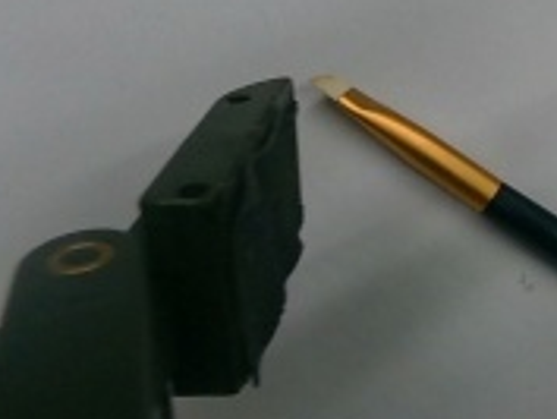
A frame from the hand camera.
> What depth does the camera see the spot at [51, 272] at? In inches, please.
Roughly 3.0 inches.
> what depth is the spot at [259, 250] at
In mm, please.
Roughly 88 millimeters.
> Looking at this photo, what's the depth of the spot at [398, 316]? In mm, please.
Roughly 130 millimeters.
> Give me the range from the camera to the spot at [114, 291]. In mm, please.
Roughly 73 millimeters.
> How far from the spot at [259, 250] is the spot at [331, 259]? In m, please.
Roughly 0.047 meters.
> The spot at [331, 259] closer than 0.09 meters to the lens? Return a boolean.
False
